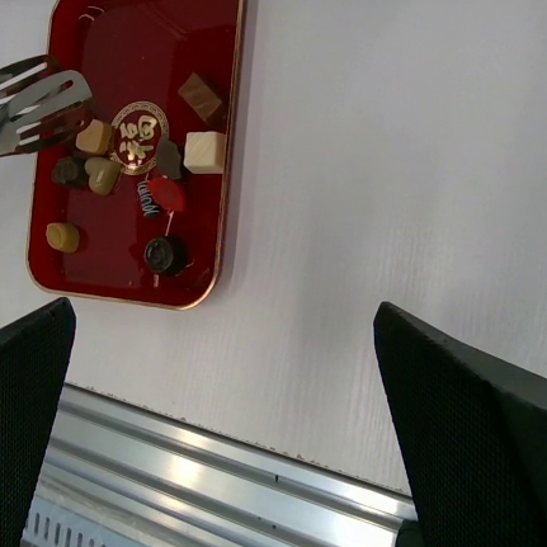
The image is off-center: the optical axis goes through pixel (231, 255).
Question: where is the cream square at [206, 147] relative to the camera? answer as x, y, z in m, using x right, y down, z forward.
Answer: -0.017, -0.071, 0.327

